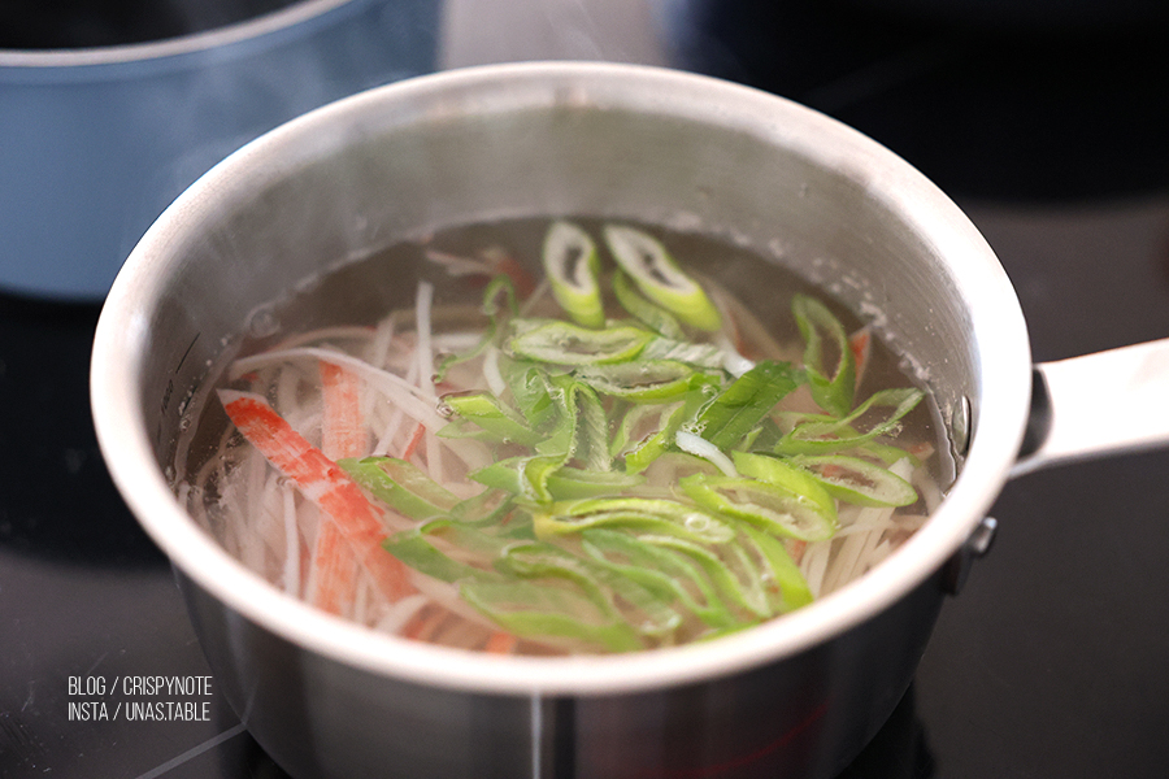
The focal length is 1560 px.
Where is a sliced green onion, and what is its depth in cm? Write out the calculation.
Location: (631, 518)
Edge pixels: (533, 513), (733, 531)
Span in pixels = sqrt((733 - 533)^2 + (531 - 513)^2) = 201 px
Actual span ≈ 4.0 cm
Depth = focal length * actual span / span in pixels = 1560 * 4.0 / 201 = 31.0 cm
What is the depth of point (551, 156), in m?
0.380
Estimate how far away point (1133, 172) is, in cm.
45.9
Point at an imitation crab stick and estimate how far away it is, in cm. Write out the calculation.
Location: (338, 447)
Edge pixels: (333, 610), (340, 366)
Span in pixels = sqrt((340 - 333)^2 + (610 - 366)^2) = 244 px
Actual span ≈ 5.3 cm
Depth = focal length * actual span / span in pixels = 1560 * 5.3 / 244 = 33.9 cm
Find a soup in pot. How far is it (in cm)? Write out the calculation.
Location: (561, 442)
Edge pixels: (182, 447), (941, 442)
Span in pixels = sqrt((941 - 182)^2 + (447 - 442)^2) = 759 px
Actual span ≈ 16.4 cm
Depth = focal length * actual span / span in pixels = 1560 * 16.4 / 759 = 33.7 cm
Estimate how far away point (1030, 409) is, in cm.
28.4
